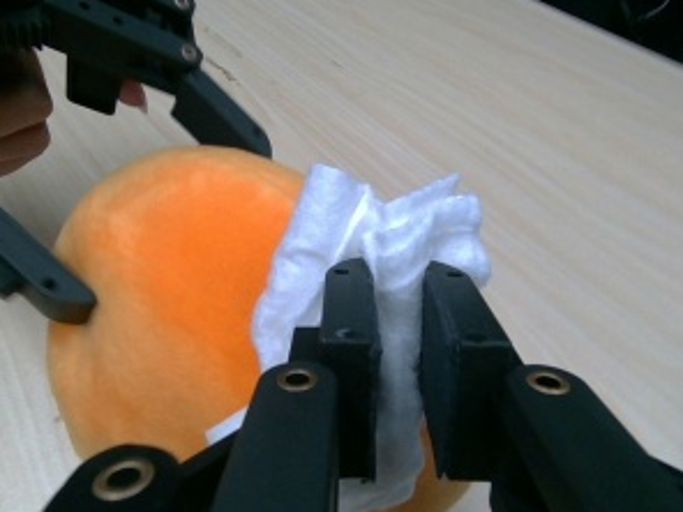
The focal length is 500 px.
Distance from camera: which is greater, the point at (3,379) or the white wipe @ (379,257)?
the point at (3,379)

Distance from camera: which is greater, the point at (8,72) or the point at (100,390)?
the point at (8,72)

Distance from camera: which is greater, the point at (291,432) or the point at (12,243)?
the point at (12,243)

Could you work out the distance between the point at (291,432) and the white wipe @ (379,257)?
approximately 0.052 metres

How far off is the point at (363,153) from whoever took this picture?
approximately 0.331 metres

